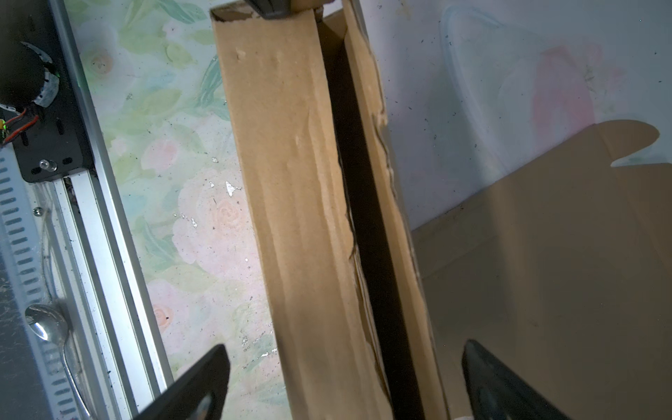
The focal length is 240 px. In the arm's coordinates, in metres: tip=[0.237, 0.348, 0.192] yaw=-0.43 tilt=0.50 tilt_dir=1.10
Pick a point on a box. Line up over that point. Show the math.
Box: pixel (299, 72)
Spot straight below the gripper: (338, 343)
Gap right in the image ≈ -0.018 m
Gap up in the image ≈ 0.113 m
Image right, in the arm's axes = (cos(yaw), sin(yaw)) = (cos(-0.43), sin(-0.43)) = (0.909, -0.417)
Image up, in the arm's axes = (-sin(yaw), cos(yaw)) = (0.417, 0.909)
Move = gap right × image right + gap up × image up = -0.018 × (0.909, -0.417) + 0.113 × (0.417, 0.909) = (0.031, 0.110) m
Target = tip + move = (0.237, 0.348) + (0.031, 0.110) = (0.268, 0.458) m
Distance to move = √(0.031² + 0.110²) = 0.114 m
Lined up before the move (within 0.02 m)? 0.114 ≥ 0.02, so no
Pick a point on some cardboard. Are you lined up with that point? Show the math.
Cardboard: pixel (547, 267)
Spot straight below the gripper: (338, 343)
Gap right in the image ≈ 0.247 m
Gap up in the image ≈ 0.004 m
Image right, in the arm's axes = (cos(yaw), sin(yaw)) = (cos(-0.43), sin(-0.43)) = (0.909, -0.417)
Image up, in the arm's axes = (-sin(yaw), cos(yaw)) = (0.417, 0.909)
Move = gap right × image right + gap up × image up = 0.247 × (0.909, -0.417) + 0.004 × (0.417, 0.909) = (0.226, -0.099) m
Target = tip + move = (0.237, 0.348) + (0.226, -0.099) = (0.463, 0.249) m
Distance to move = √(0.226² + (-0.099)²) = 0.247 m
Lined up (within 0.02 m)? 0.247 ≥ 0.02, so no
